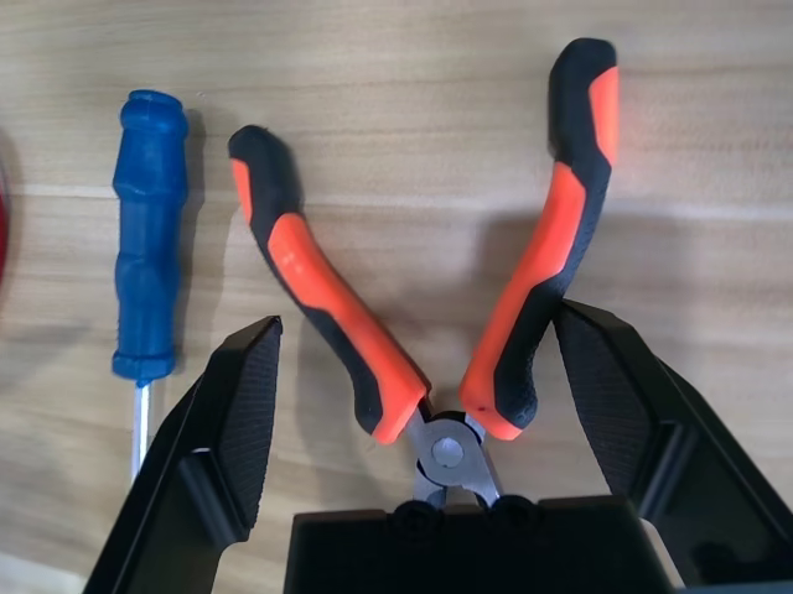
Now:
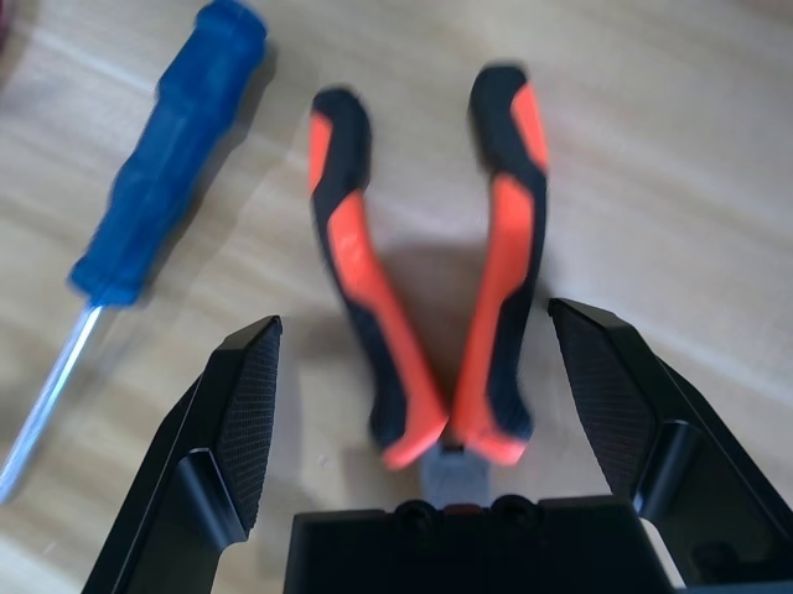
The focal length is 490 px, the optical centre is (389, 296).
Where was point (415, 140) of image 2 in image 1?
[344, 145]
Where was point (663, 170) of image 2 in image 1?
hidden
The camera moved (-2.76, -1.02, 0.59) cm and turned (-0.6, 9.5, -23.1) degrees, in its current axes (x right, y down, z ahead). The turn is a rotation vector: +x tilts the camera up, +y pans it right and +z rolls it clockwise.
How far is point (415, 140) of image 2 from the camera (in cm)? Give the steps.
Same point in image 1: (344, 145)
Lens distortion: small
Corrected for the turn = (344, 145) rotated by (0.6, -9.5, 23.1) degrees = (328, 115)
Shift in x = 328 − 415 = -87 px
Pixels from centre = 328 − 389 = -61 px
Depth = (focal length × move right − pixels from centre × move ahead) ÷ shift = (490 × (-2.76) − (-61) × 0.59) ÷ (-87) = (-1352.4 − (-35.99)) ÷ (-87) = -1316.41 ÷ (-87) = 15.1 cm
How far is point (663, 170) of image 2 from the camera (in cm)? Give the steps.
Same point in image 1: hidden, so can't triangulate
Depth ≈ 14.5 cm
